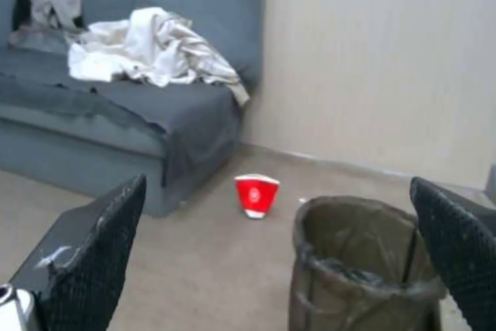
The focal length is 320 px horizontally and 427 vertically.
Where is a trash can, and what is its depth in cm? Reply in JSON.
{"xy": [367, 290], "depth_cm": 43.1}
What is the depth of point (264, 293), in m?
0.80
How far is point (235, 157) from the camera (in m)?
1.52
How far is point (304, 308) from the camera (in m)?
0.51
